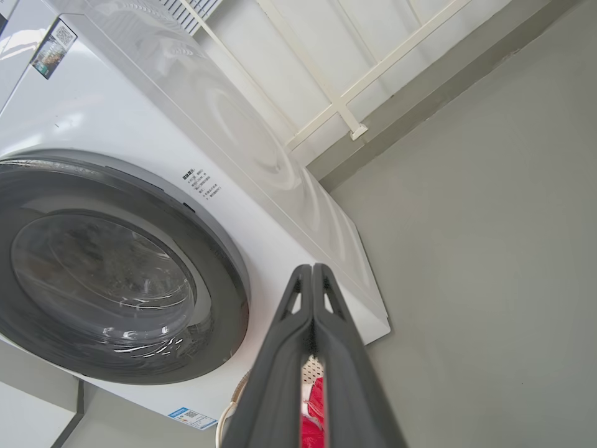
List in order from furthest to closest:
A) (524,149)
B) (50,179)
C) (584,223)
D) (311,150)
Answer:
(311,150), (524,149), (584,223), (50,179)

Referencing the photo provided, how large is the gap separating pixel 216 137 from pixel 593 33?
107.1 cm

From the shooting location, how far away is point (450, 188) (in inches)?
31.66

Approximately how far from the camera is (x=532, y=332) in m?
0.44

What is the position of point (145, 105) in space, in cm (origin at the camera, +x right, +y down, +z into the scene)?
(-18.0, -13.8, 37.0)

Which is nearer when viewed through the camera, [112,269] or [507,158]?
[112,269]

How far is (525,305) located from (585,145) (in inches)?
15.11

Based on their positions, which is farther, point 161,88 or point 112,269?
point 112,269

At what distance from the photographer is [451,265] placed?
635 mm

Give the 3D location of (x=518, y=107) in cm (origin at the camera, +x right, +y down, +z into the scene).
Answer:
(59.5, -31.6, 83.9)

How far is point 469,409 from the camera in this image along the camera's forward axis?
42.7 cm

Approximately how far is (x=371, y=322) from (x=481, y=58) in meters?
1.01

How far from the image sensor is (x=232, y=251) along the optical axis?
45.1cm

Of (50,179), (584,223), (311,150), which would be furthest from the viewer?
(311,150)

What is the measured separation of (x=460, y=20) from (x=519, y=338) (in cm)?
127.4

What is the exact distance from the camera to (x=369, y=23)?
1.20 meters

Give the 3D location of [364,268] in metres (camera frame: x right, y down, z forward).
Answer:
(0.153, 0.106, 0.719)

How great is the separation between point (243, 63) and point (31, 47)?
1.06m

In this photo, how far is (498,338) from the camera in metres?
0.47

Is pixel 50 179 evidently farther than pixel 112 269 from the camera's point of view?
No

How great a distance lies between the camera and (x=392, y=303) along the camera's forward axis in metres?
0.67

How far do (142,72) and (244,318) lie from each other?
1.234 ft

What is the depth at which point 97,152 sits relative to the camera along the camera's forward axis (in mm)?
394
